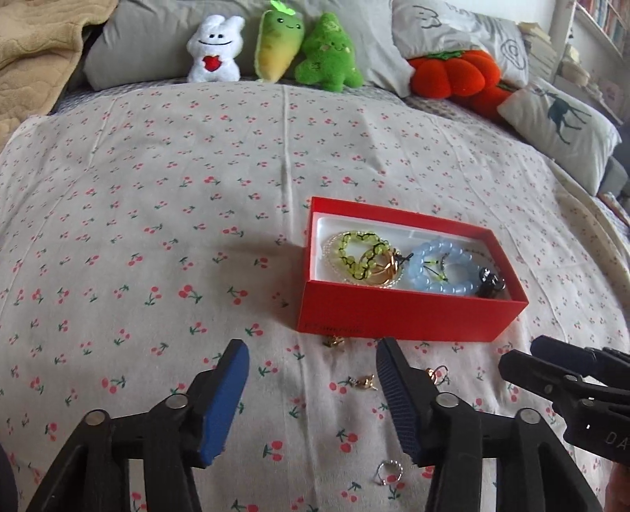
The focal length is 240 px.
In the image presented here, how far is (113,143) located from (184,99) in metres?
0.135

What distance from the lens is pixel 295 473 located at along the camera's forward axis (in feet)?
0.454

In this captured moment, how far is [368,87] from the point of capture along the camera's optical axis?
2.280ft

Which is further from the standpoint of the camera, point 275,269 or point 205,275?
point 275,269

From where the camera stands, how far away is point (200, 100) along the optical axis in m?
0.386

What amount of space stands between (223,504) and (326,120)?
474mm

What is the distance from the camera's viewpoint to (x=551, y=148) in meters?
0.572

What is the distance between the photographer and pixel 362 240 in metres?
0.234

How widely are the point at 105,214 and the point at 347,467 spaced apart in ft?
1.056

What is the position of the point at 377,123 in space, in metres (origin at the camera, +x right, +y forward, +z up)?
(0.103, 0.433, 0.234)

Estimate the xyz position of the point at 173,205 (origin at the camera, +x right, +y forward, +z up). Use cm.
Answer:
(-14.6, 27.2, 6.1)

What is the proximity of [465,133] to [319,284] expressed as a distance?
0.544 m

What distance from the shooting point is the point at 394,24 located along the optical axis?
0.690 metres

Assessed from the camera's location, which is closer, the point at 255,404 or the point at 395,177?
the point at 255,404

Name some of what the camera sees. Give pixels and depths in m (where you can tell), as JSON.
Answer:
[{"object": "green bead bracelet", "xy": [354, 252]}, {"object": "silver ring", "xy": [389, 470]}, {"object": "orange pumpkin cushion", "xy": [452, 75], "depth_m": 0.651}, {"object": "red box", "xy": [393, 319], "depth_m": 0.197}, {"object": "pale blue bead bracelet", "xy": [440, 268]}]

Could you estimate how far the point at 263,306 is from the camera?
0.214 metres

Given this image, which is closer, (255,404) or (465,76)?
(255,404)

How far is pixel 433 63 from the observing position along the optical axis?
0.676 metres
